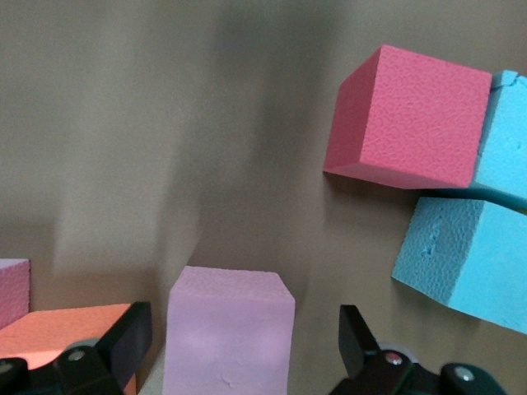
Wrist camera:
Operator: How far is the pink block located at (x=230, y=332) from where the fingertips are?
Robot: 0.6 in
